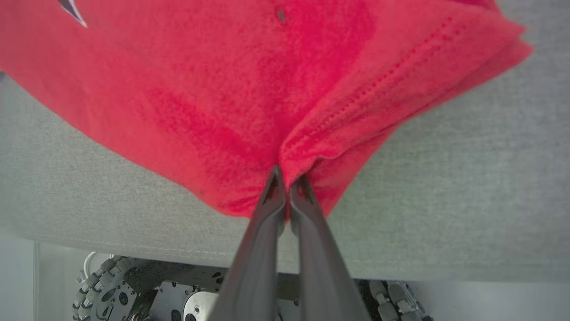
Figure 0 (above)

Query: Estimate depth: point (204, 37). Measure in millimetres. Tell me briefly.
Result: Estimated at 108 mm.
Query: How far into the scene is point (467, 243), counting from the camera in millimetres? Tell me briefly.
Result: I'd estimate 104 mm.
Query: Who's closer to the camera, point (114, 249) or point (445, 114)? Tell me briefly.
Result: Point (445, 114), it seems.
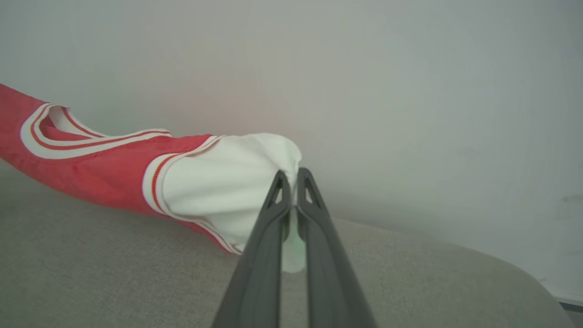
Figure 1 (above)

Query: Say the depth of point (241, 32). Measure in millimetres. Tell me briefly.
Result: Approximately 298 mm.
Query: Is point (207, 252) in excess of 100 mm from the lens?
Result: Yes.
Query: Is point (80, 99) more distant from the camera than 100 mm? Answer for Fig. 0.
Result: Yes.
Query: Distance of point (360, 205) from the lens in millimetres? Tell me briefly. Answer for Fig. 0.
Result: Close to 116 mm.
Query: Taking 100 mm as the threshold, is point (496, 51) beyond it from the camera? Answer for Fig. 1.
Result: Yes.
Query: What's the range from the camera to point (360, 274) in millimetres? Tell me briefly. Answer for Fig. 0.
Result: 121 mm, roughly.
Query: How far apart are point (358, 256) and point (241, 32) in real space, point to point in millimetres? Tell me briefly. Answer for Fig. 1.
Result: Just about 330 mm.
